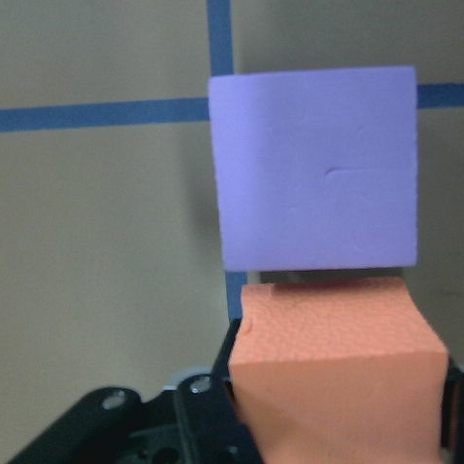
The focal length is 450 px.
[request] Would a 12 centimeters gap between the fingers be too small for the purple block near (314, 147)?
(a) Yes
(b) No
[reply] b
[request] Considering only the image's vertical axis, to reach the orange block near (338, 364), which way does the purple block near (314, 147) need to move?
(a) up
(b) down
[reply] b
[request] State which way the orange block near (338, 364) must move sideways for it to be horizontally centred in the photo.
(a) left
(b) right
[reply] a
